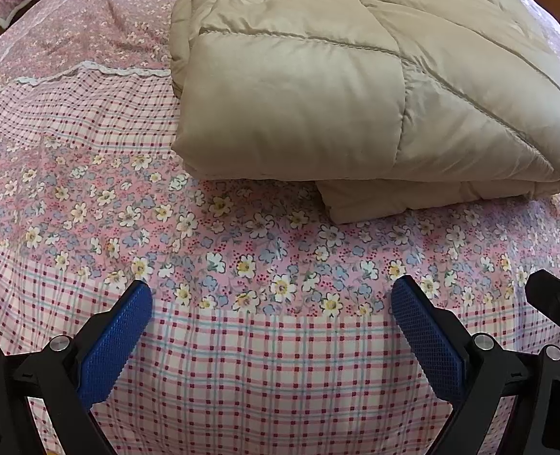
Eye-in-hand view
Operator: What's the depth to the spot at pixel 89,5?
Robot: 27.1 centimetres
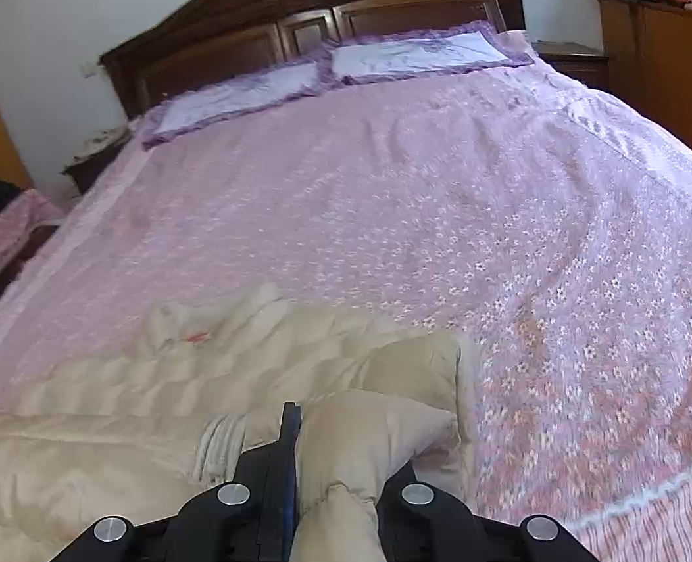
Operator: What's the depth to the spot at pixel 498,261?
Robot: 45.6 centimetres
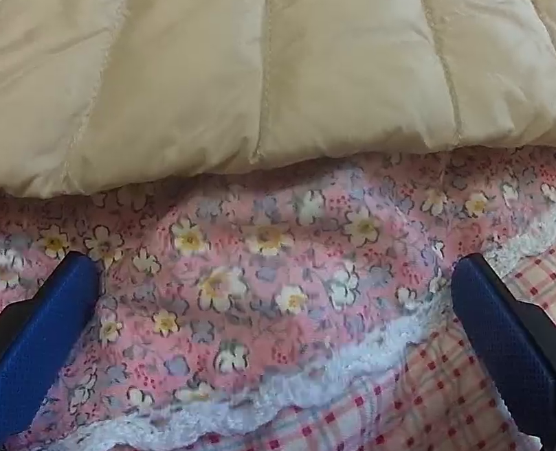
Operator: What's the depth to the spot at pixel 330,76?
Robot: 10.2 centimetres
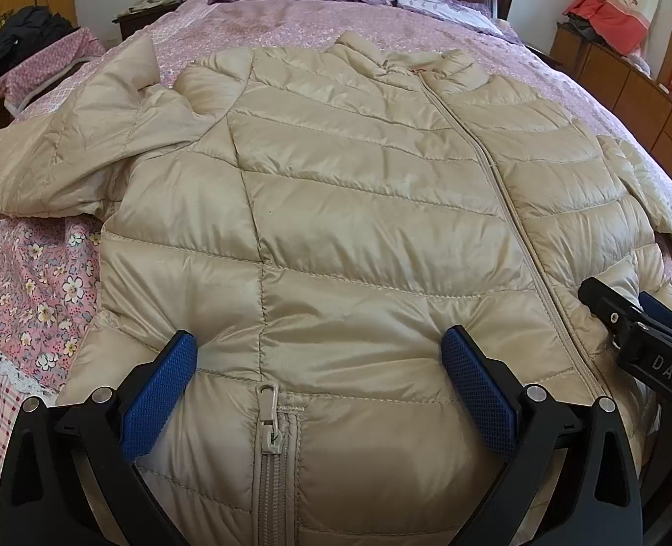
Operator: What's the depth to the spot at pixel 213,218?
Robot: 10.0 centimetres
